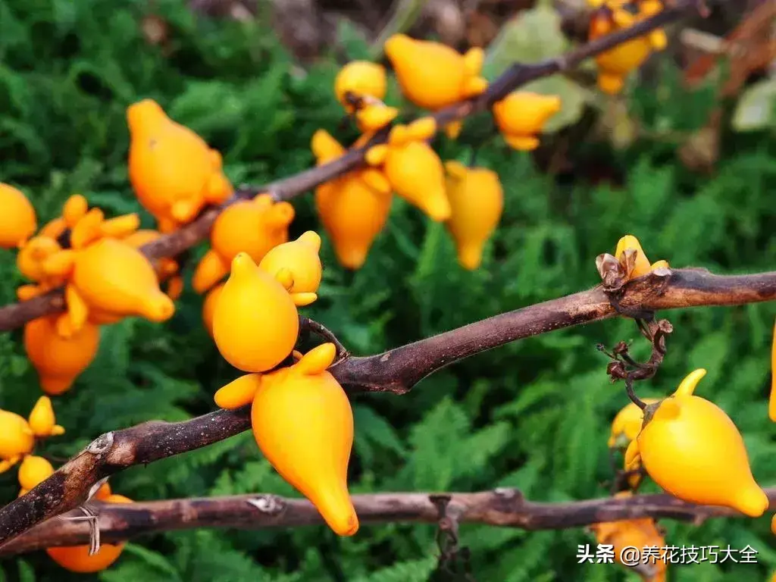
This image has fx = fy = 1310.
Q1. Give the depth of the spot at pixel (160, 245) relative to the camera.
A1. ~64.2 cm

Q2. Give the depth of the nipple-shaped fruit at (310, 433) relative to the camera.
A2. ~44.6 cm

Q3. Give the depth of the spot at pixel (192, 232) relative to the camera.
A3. ~65.1 cm

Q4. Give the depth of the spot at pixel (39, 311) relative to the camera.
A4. ~60.7 cm

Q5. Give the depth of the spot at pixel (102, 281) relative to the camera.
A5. ~57.9 cm

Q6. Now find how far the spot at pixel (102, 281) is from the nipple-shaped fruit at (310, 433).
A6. ~17.5 cm

